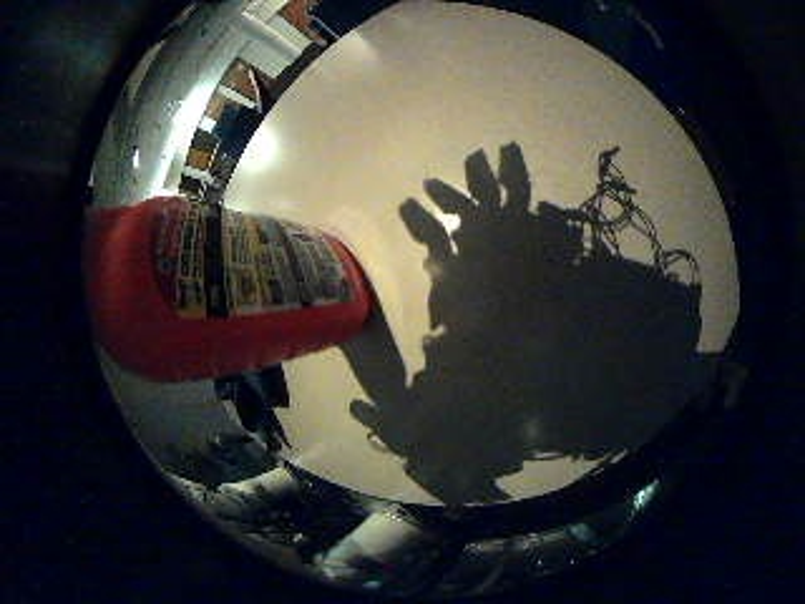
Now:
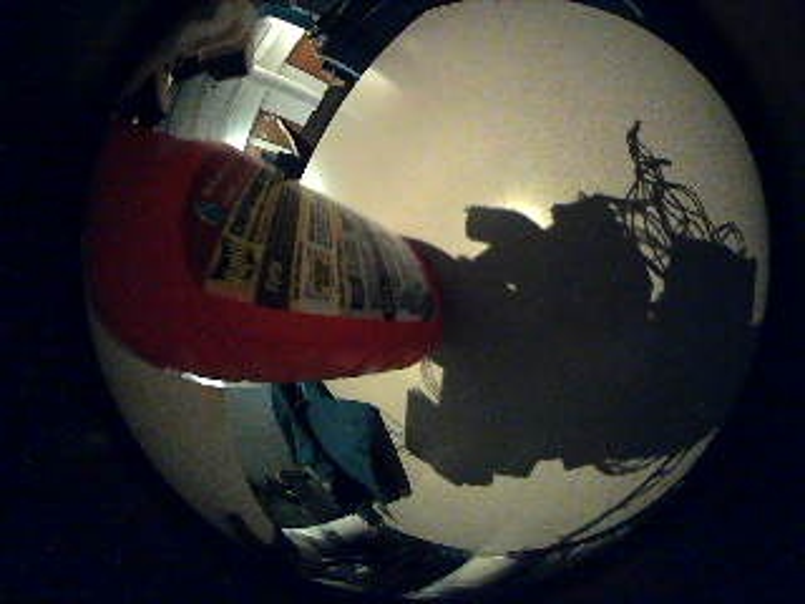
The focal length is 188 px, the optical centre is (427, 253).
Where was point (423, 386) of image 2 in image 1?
hidden
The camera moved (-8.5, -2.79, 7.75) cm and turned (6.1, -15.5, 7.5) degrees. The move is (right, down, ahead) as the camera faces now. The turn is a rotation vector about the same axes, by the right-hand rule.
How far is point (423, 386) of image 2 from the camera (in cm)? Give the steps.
In image 1: hidden, so can't triangulate
Depth ≈ 11.7 cm
